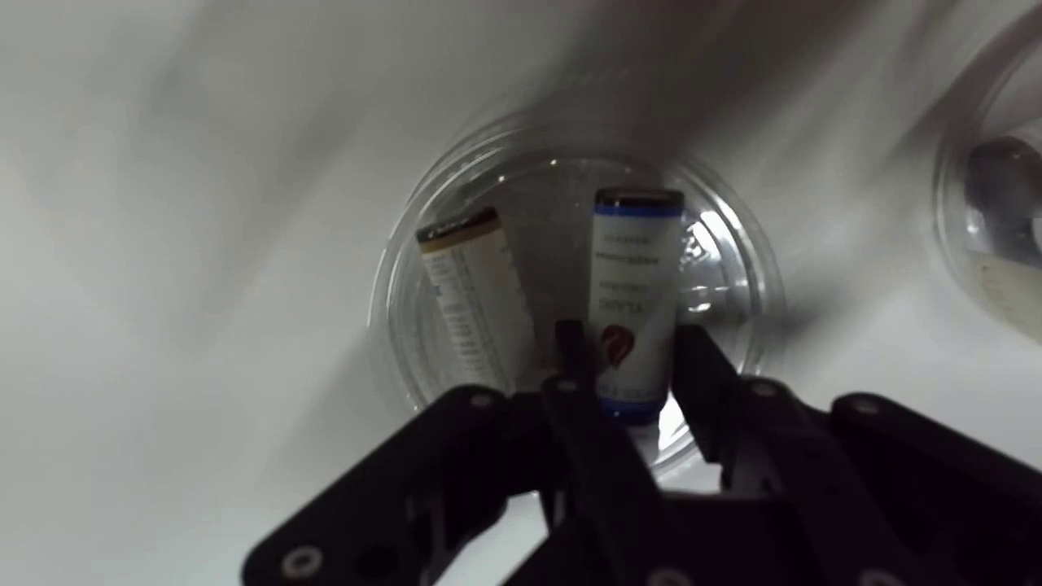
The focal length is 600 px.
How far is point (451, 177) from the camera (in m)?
0.18
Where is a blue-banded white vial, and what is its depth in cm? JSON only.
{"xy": [636, 268], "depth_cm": 14.7}
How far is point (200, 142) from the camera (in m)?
0.19
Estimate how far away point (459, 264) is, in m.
0.16
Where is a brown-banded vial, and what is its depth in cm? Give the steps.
Pixel: (477, 297)
Edges: (442, 317), (522, 293)
Span in the image = √((522 - 442)² + (317 - 293)²) = 84 px
Real span ≈ 2.4 cm
Depth = focal length × real span / span in the image = 600 × 2.4 / 84 = 17.1 cm
